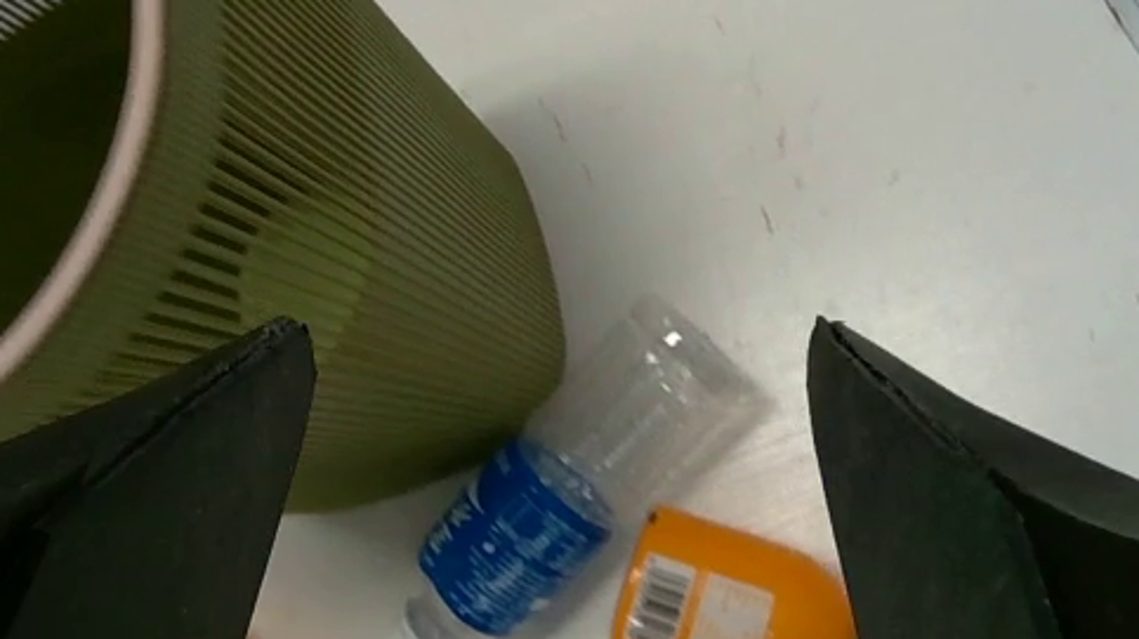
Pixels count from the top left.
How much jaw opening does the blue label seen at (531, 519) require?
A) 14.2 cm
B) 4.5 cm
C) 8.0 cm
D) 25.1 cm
C
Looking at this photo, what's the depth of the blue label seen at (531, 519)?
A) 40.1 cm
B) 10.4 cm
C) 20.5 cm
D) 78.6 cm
A
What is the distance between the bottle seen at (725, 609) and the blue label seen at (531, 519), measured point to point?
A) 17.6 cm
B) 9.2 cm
B
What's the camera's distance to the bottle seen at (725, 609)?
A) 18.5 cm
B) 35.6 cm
B
